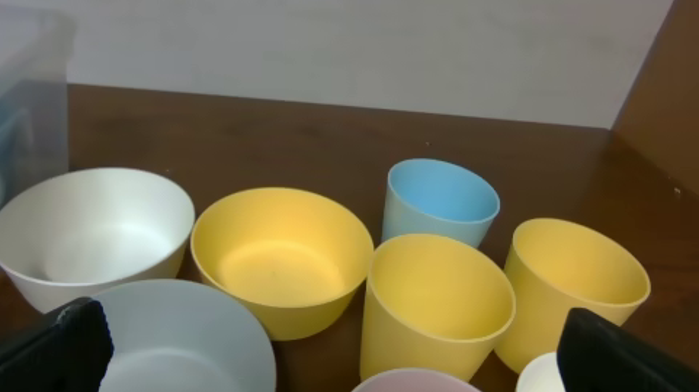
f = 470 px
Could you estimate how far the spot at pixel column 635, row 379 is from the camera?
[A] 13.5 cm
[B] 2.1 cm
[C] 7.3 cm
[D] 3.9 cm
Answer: [C] 7.3 cm
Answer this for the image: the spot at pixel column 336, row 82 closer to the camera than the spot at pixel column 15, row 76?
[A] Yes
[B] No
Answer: [B] No
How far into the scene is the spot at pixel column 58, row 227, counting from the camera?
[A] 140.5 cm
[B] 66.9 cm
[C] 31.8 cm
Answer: [C] 31.8 cm
